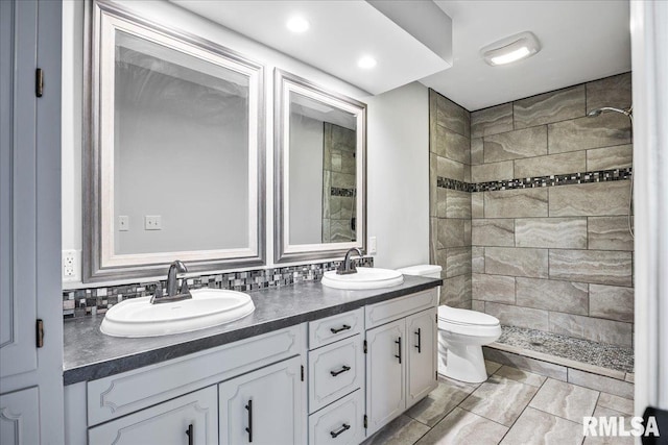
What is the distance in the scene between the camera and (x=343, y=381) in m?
1.62

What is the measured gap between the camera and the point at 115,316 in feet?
3.83

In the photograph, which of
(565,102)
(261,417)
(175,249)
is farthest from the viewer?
(565,102)

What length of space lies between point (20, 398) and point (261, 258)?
1.17m

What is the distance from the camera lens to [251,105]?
1861 millimetres

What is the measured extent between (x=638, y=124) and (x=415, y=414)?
2210mm

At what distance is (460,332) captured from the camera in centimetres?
247

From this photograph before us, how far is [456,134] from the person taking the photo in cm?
362

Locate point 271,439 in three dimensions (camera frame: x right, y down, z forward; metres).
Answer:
(-0.25, 0.86, 1.31)

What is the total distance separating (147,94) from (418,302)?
1853 millimetres

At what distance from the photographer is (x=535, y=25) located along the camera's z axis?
220 cm

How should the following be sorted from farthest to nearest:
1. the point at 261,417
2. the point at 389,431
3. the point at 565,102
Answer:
1. the point at 565,102
2. the point at 389,431
3. the point at 261,417

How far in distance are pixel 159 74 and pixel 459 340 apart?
2587mm

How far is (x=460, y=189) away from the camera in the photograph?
3662 mm

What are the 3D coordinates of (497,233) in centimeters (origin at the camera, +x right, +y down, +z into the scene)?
(179, 13, 362)

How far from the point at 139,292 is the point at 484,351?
9.23 feet

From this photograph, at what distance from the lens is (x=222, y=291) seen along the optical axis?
158 cm

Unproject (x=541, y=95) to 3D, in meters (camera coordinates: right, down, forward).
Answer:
(2.09, -1.28, 3.33)

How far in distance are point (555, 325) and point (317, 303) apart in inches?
113

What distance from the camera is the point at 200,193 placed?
5.57ft

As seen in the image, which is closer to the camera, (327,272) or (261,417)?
(261,417)

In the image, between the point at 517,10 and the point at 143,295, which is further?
the point at 517,10
